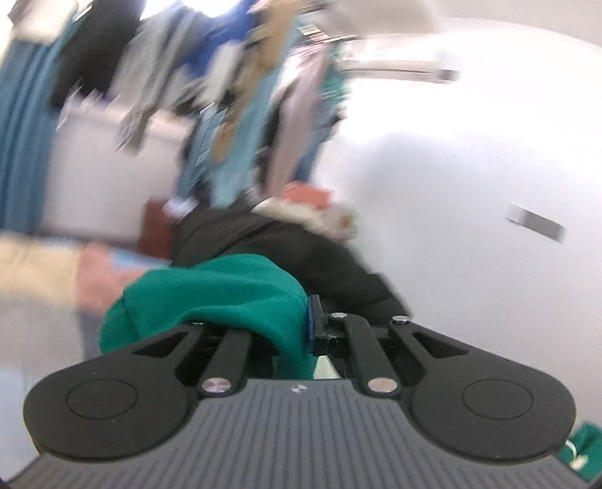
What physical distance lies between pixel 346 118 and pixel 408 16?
39.44 inches

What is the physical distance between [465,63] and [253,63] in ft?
4.79

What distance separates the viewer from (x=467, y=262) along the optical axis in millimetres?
1388

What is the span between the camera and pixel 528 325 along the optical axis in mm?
1086

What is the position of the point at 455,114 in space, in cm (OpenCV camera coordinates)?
(100.1, -78.7, 146.0)

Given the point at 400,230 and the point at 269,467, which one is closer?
the point at 269,467

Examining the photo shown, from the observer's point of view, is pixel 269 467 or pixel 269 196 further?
pixel 269 196

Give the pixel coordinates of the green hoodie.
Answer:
(211, 297)

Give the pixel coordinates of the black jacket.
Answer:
(301, 248)

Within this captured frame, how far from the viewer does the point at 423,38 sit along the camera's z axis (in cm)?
156.7

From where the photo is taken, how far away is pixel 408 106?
167.5 cm

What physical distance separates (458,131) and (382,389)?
1.84 metres

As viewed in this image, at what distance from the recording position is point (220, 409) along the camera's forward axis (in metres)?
0.05

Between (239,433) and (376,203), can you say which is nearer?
(239,433)

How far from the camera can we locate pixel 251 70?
1.03 m

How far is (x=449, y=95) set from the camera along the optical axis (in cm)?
148.2

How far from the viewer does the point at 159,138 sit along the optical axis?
1884 millimetres

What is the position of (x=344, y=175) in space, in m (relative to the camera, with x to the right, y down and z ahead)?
(0.335, -0.448, 1.955)

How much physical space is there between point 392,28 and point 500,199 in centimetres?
154.8
